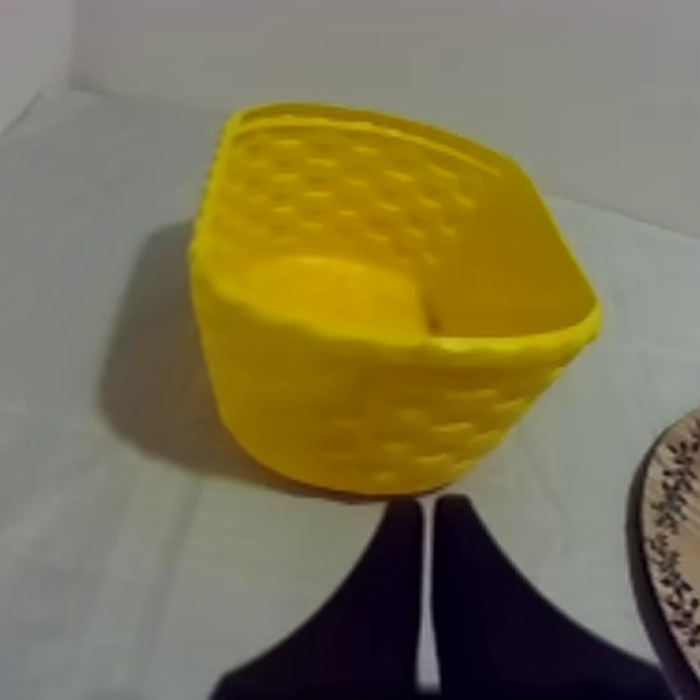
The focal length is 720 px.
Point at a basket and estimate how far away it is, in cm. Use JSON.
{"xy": [395, 304], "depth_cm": 48.6}
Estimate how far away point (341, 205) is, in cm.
48.1
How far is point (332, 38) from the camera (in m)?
0.619
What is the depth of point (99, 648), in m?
0.257
